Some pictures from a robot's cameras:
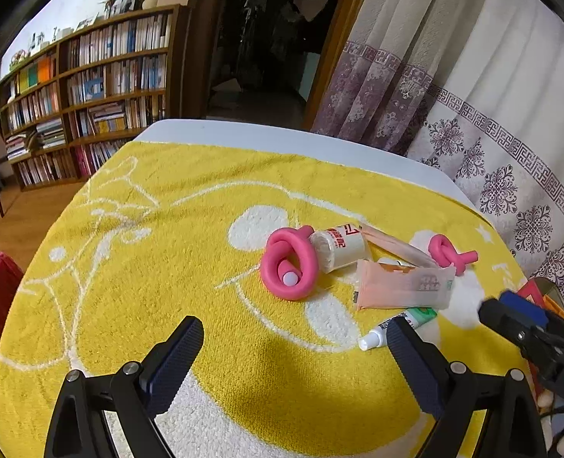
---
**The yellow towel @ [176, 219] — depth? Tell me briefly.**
About 222 mm from the camera.

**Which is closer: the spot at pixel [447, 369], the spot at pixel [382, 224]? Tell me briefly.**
The spot at pixel [447, 369], it seems.

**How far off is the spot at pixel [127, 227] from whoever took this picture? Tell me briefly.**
I'd estimate 201 mm.

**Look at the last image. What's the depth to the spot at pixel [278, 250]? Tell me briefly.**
About 188 mm.

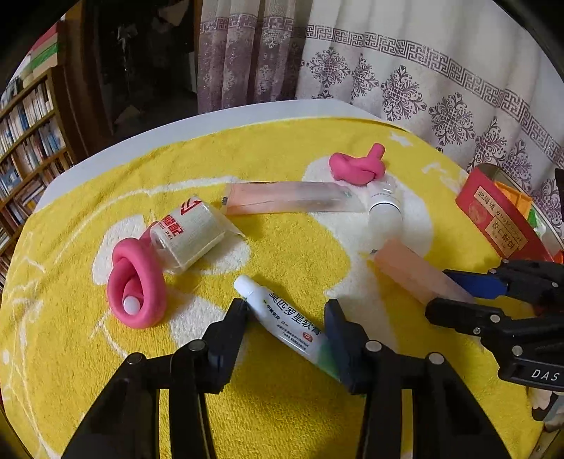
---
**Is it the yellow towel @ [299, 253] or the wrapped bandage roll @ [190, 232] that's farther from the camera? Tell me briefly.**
Probably the yellow towel.

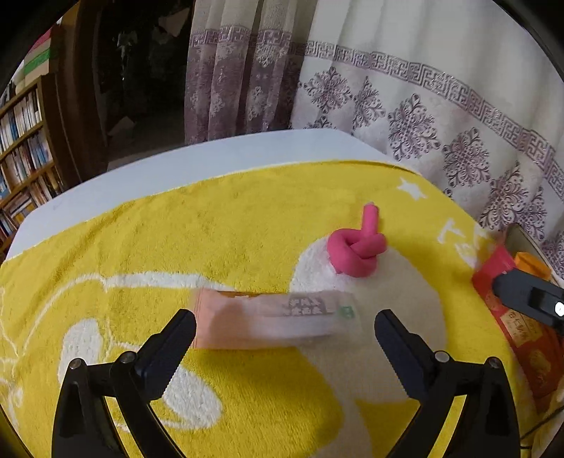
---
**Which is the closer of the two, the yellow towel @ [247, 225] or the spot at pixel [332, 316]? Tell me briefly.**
The spot at pixel [332, 316], by the look of it.

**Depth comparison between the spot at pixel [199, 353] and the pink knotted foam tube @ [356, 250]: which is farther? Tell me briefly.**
The pink knotted foam tube @ [356, 250], by depth.

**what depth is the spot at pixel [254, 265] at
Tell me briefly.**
Roughly 170 mm.

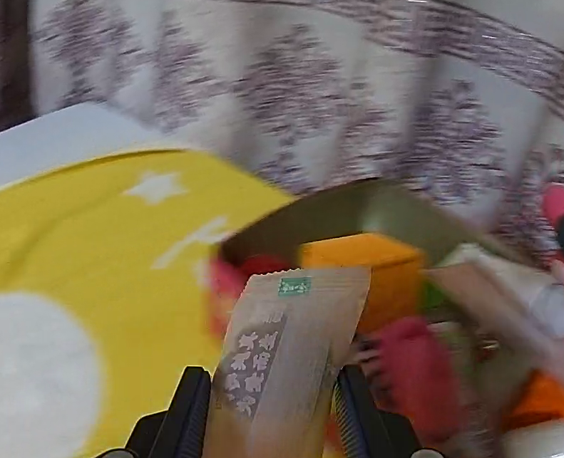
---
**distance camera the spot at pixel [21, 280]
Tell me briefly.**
Depth: 284 mm.

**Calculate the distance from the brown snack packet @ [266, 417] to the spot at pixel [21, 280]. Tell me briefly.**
Roughly 261 mm.

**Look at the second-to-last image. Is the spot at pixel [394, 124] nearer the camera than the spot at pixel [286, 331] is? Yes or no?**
no

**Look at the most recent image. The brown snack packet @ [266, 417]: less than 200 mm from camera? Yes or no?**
yes

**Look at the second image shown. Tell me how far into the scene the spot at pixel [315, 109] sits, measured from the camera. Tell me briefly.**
Looks like 394 mm.

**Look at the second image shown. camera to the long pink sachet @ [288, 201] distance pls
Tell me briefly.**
I'd say 174 mm.

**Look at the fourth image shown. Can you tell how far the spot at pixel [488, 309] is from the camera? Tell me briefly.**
The camera is 225 mm from the spot at pixel [488, 309].

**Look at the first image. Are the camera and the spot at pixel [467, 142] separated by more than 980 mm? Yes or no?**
no

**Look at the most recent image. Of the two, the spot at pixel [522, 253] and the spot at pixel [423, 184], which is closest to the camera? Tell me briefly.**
The spot at pixel [522, 253], I think.

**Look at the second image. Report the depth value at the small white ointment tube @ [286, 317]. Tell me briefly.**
110 mm or so.

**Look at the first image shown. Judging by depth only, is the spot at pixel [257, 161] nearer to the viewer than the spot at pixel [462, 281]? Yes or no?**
no

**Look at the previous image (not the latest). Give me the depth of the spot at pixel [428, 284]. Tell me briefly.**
171 mm, roughly.

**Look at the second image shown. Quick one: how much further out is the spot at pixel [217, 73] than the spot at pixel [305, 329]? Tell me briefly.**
My estimate is 355 mm.

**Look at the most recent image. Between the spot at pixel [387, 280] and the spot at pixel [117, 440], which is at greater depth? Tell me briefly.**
Looks like the spot at pixel [387, 280].

